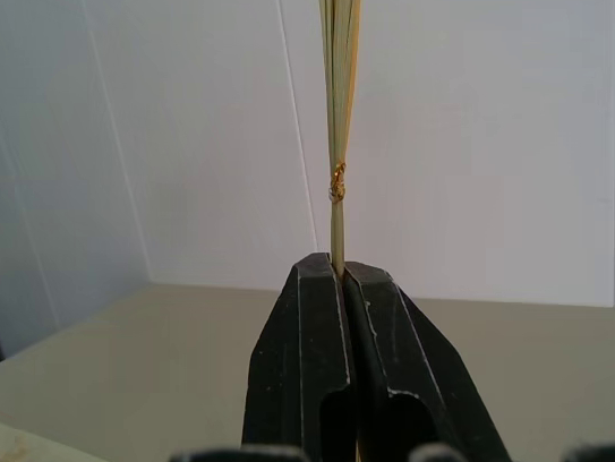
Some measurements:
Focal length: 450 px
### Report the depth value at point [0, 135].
about 98.0 cm

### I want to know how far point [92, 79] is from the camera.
about 82.3 cm

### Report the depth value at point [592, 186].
about 50.0 cm

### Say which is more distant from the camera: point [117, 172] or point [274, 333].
point [117, 172]

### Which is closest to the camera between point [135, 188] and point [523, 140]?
point [523, 140]

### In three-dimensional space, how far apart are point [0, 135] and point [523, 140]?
about 105.3 cm

